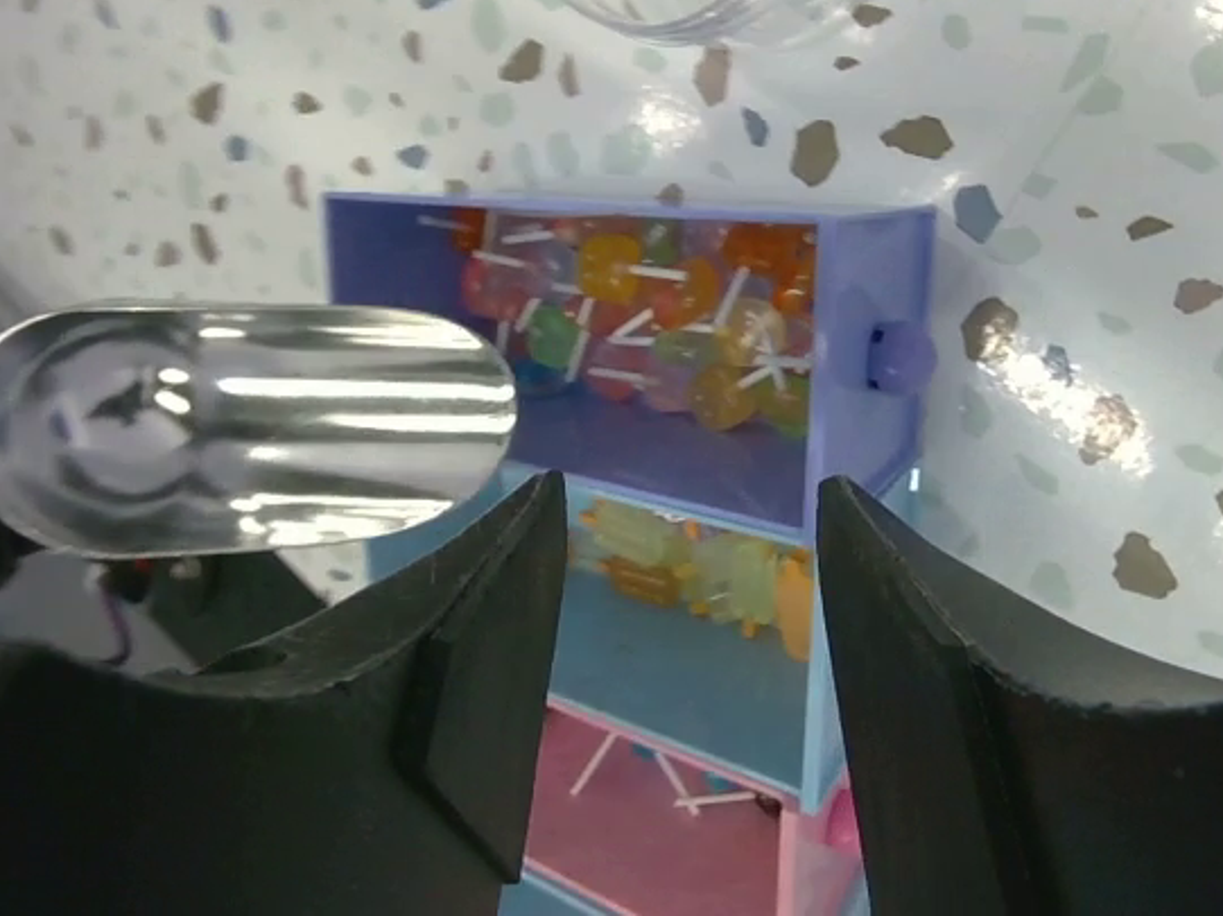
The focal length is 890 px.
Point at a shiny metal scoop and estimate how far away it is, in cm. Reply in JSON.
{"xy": [123, 430], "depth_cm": 19.3}
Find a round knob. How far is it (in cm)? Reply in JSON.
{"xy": [900, 349], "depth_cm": 22.0}
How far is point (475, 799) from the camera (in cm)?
9.0
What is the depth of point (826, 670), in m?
0.214
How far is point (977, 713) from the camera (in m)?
0.064
